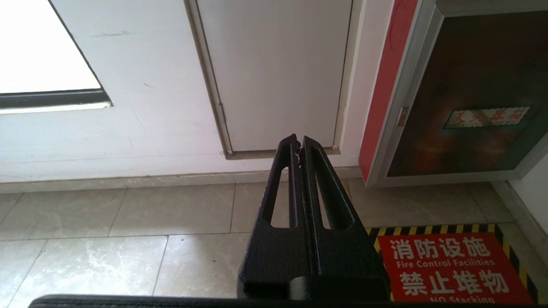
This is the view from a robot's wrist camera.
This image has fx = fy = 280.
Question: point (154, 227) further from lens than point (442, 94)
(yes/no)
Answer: yes

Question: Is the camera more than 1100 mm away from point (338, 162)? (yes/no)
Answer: yes

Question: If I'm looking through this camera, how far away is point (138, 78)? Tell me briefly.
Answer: About 1073 mm.

